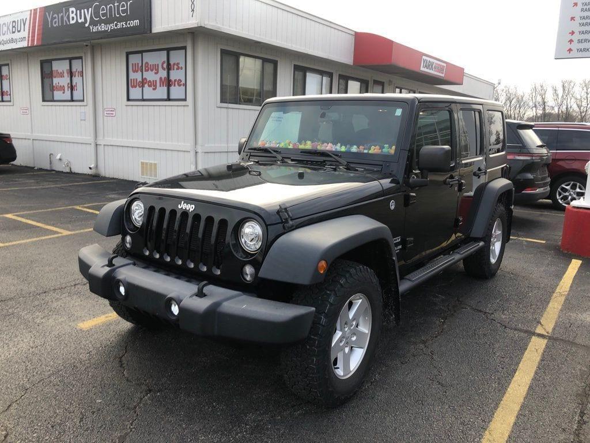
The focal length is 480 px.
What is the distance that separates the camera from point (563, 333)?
163 inches

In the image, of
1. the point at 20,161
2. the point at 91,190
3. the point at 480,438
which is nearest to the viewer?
the point at 480,438

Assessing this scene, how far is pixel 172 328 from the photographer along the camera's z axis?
390 cm

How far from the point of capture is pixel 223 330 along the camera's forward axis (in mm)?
2498

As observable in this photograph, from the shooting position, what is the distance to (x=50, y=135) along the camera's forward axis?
14.5 metres

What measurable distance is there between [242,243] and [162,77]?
9.65 m

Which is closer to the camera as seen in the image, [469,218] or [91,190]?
[469,218]

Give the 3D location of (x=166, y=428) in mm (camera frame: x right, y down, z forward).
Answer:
(-713, 1146, 2682)

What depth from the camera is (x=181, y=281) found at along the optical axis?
111 inches

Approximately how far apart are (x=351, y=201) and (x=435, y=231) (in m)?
1.41

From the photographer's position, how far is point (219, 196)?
297 cm

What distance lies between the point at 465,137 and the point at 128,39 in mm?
9534

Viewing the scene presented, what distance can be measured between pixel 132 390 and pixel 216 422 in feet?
2.17

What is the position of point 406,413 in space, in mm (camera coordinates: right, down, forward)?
(666, 1145, 2896)

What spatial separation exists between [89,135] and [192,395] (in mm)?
11894

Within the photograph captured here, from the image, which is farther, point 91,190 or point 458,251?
point 91,190

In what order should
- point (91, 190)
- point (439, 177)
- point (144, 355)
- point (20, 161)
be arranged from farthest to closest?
point (20, 161), point (91, 190), point (439, 177), point (144, 355)

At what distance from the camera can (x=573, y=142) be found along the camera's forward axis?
1035 centimetres

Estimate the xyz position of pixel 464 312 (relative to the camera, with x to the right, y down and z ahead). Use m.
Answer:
(1.58, 0.85, 4.52)

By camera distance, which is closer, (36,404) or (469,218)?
(36,404)

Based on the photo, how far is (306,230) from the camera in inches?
109

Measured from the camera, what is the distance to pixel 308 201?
2965mm

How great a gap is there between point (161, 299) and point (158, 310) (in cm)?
7
